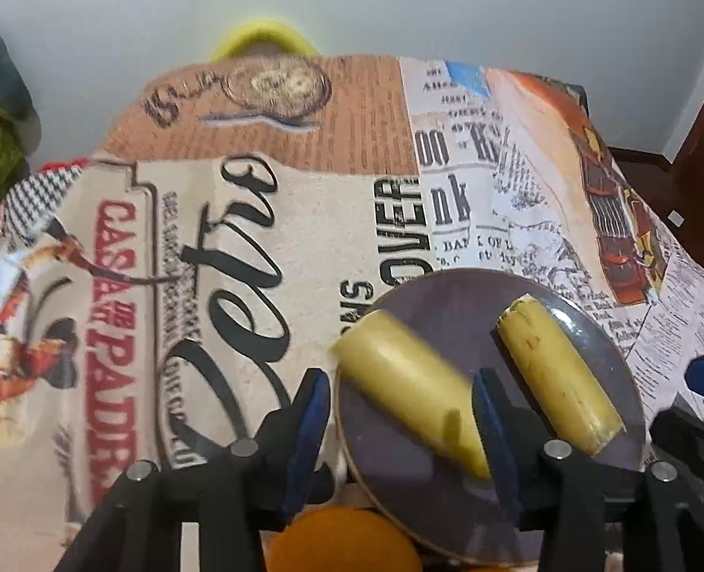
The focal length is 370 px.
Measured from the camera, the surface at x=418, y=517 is 0.144 m away.
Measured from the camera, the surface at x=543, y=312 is 0.207 m away.
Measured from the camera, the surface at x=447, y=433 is 0.155 m away.
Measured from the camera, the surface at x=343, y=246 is 0.278 m away.
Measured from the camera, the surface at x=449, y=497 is 0.157 m away.
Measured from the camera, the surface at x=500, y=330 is 0.215 m away.
